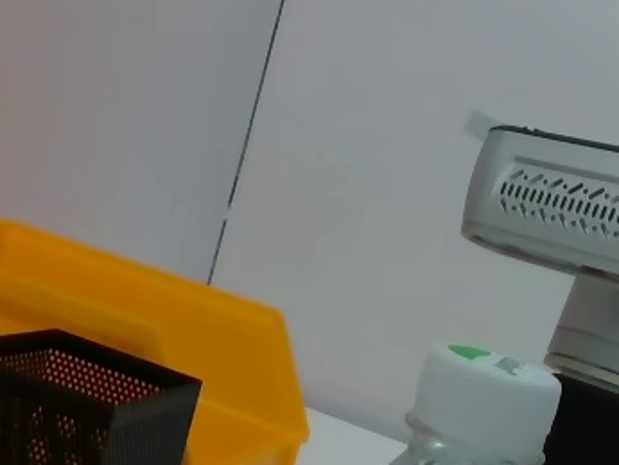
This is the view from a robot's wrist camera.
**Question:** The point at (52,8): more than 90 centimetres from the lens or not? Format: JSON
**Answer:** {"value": false}

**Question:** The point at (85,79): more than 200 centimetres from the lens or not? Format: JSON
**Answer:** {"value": false}

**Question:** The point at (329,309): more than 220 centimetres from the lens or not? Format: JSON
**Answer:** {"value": false}

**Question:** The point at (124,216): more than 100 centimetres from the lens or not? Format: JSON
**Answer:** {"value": false}

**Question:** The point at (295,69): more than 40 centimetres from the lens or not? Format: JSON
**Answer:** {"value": true}

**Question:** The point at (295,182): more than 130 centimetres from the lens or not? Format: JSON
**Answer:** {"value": false}

